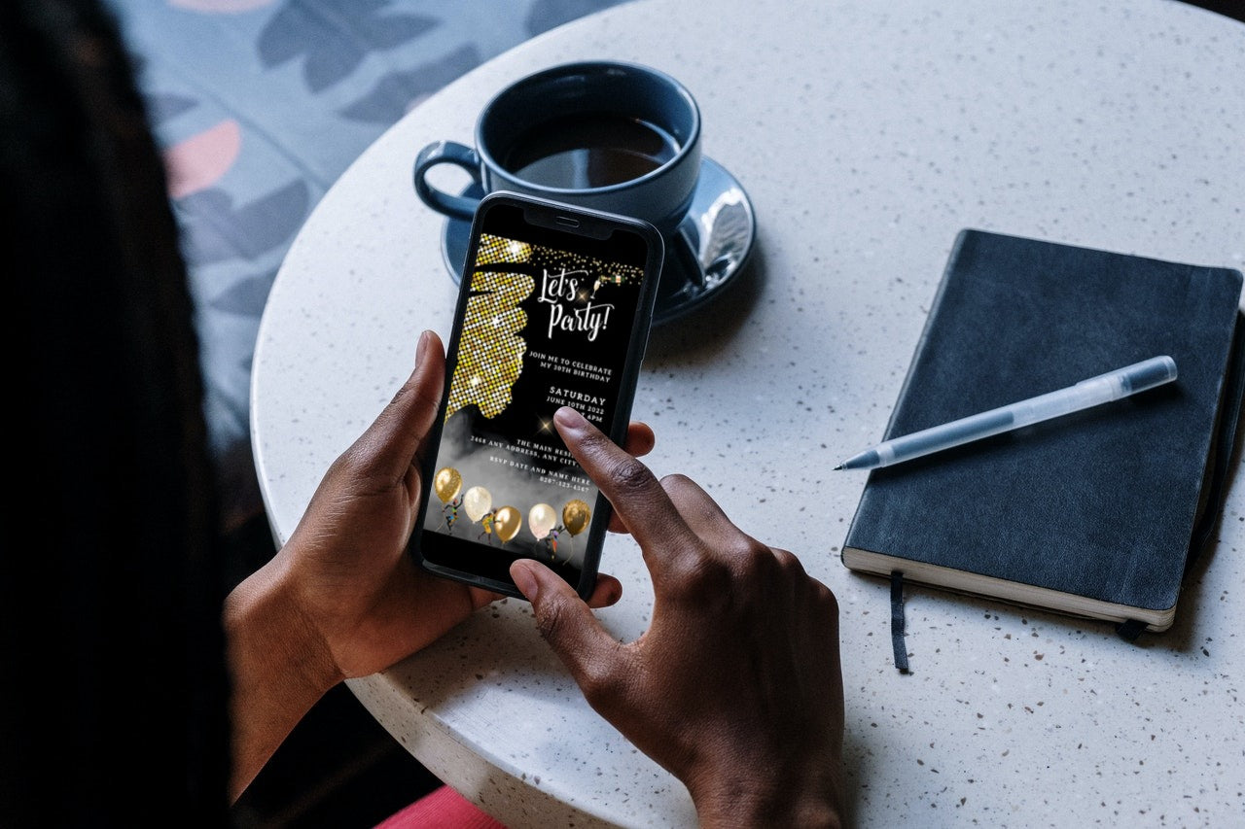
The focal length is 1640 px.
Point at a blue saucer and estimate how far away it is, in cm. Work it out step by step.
Location: (685, 258)
Edge pixels: (444, 253), (755, 240)
Span in pixels = sqrt((755 - 444)^2 + (253 - 240)^2) = 311 px
Actual span ≈ 13.3 cm
Distance from the camera = focal length * actual span / span in pixels = 1640 * 13.3 / 311 = 70.1 cm
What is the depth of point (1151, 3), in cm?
79.5
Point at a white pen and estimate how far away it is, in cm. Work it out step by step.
Location: (1018, 415)
Edge pixels: (835, 466), (1173, 367)
Span in pixels = sqrt((1173 - 835)^2 + (466 - 367)^2) = 352 px
Actual span ≈ 13.5 cm
Distance from the camera = focal length * actual span / span in pixels = 1640 * 13.5 / 352 = 62.9 cm
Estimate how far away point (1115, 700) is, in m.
0.566
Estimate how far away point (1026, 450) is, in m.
0.620
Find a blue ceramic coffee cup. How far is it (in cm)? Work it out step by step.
Location: (582, 143)
Edge pixels: (417, 155), (698, 136)
Span in pixels = sqrt((698 - 417)^2 + (155 - 136)^2) = 282 px
Actual span ≈ 11.7 cm
Distance from the camera = focal length * actual span / span in pixels = 1640 * 11.7 / 282 = 68.0 cm
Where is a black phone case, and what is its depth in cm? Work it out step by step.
Location: (623, 390)
Edge pixels: (493, 592), (586, 211)
Span in pixels = sqrt((586 - 493)^2 + (592 - 211)^2) = 392 px
Actual span ≈ 14.5 cm
Distance from the camera = focal length * actual span / span in pixels = 1640 * 14.5 / 392 = 60.7 cm
